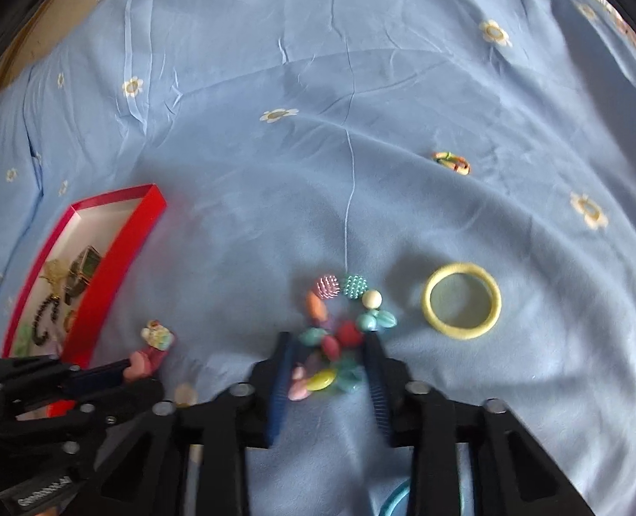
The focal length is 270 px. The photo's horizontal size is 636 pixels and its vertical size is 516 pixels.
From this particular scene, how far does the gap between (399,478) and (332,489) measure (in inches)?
1.07

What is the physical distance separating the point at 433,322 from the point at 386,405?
0.049m

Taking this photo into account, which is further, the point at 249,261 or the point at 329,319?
the point at 249,261

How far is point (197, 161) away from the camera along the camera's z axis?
0.805 ft

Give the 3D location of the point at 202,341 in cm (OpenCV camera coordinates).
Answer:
(-6.4, 4.6, 13.1)

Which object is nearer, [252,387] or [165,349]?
[252,387]

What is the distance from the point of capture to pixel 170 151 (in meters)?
0.289

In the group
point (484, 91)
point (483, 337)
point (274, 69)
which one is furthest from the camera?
point (274, 69)

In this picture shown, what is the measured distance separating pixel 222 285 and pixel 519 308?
165mm

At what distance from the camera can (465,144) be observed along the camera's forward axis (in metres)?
0.195

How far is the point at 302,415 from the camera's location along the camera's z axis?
9.8cm

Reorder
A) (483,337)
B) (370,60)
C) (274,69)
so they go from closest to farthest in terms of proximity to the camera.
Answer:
(483,337), (370,60), (274,69)

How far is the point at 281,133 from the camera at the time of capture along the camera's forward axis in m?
0.237

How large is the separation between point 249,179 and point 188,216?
0.059 meters

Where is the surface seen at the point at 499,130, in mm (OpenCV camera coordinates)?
(189, -139, 207)

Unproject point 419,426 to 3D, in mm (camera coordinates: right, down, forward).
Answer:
(29, 49, 61)

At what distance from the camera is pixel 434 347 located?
10.5 centimetres

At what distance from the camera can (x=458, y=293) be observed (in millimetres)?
112

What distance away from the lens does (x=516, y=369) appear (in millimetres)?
87

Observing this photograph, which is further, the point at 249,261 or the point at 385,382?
the point at 249,261

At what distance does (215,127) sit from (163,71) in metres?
0.216

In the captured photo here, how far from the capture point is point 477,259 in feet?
0.396

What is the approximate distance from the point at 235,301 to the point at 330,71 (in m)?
0.307
